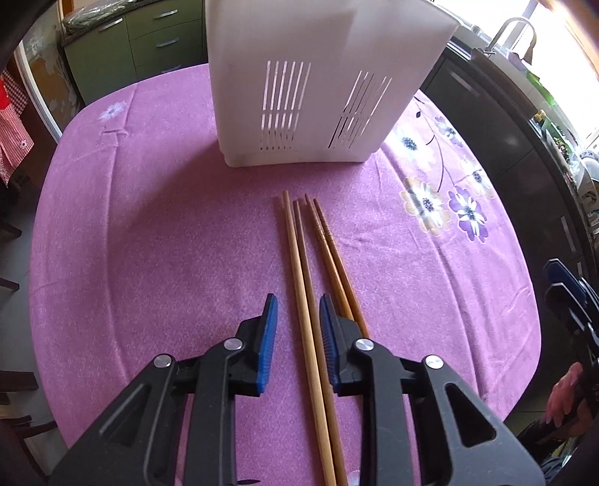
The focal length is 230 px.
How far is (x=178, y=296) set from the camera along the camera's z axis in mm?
135

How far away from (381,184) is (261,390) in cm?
19.0

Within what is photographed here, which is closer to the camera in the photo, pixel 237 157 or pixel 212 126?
pixel 237 157

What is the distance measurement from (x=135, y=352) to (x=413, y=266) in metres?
0.220

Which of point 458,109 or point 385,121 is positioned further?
point 458,109

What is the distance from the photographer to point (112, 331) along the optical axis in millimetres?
116

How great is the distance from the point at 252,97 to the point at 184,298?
0.133m

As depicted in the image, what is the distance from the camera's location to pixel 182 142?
0.179 metres

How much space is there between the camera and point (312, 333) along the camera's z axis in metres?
0.140

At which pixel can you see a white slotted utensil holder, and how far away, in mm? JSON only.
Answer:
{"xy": [307, 93], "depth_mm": 117}

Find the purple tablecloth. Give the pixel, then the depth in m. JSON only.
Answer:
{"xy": [168, 243], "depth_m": 0.146}

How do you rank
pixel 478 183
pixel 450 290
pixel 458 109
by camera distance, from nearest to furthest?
pixel 450 290 < pixel 478 183 < pixel 458 109

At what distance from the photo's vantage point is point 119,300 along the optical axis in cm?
12.5

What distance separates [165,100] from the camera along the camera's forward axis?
0.654 feet

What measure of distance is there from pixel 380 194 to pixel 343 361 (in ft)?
0.519

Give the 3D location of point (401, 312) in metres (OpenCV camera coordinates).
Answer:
(0.079, 0.051, 0.157)

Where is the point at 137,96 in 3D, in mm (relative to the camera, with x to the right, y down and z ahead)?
(-209, -195, 199)

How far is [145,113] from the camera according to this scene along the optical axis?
7.43 inches

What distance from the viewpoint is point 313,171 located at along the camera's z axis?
0.618ft
